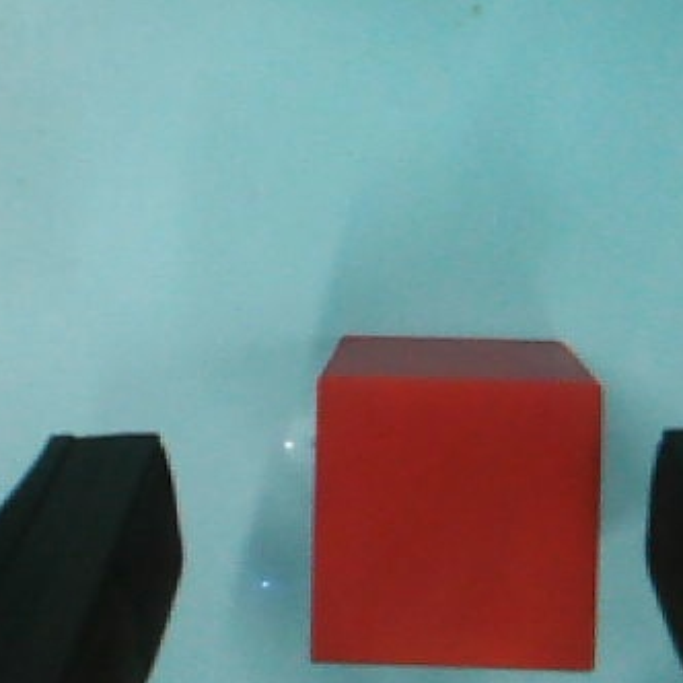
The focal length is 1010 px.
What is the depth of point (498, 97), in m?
0.164
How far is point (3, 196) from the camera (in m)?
0.163
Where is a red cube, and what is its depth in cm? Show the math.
Position in the image: (457, 517)
Edge pixels: (315, 498), (599, 506)
Apparent span = sqrt((599 - 315)^2 + (506 - 498)^2) = 284 px
Real span ≈ 3.6 cm
Depth = focal length * real span / apparent span = 1010 * 3.6 / 284 = 12.8 cm
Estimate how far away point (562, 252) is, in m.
0.165
